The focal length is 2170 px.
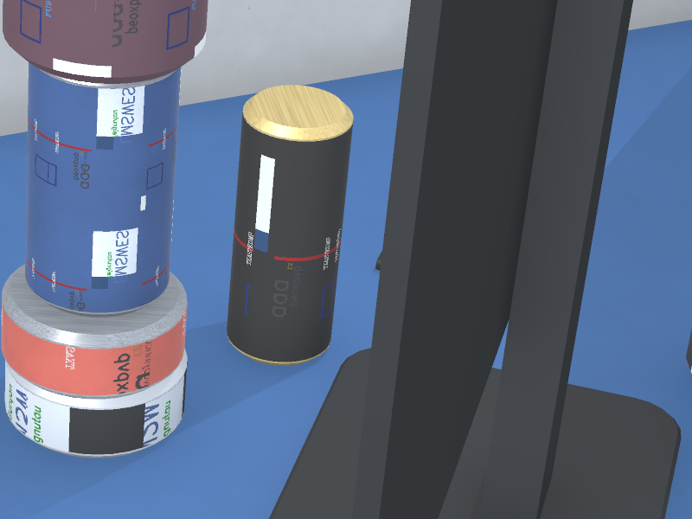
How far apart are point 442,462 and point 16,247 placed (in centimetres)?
44.5

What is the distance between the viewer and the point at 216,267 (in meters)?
1.161

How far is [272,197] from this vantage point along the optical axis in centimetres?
103.3

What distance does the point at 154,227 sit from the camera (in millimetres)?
965

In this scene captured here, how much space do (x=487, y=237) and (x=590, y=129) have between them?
4.16 inches

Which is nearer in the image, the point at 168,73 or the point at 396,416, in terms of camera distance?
the point at 396,416

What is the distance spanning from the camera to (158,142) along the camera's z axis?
943 millimetres

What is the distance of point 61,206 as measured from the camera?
3.113 ft

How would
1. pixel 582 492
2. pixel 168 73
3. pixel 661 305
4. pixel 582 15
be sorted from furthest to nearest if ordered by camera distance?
pixel 661 305 → pixel 582 492 → pixel 168 73 → pixel 582 15

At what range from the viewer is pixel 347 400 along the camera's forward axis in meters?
1.047

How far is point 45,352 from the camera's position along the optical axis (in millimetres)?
972

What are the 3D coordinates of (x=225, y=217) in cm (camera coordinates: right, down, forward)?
(-6.7, -2.3, 120.7)

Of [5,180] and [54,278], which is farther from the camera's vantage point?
[5,180]

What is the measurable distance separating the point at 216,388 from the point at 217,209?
177mm

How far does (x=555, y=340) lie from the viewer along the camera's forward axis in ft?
2.975

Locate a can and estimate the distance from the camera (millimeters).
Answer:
(99,191), 941 millimeters

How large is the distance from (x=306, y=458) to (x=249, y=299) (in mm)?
101

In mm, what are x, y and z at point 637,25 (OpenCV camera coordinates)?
(198, -159, 1476)
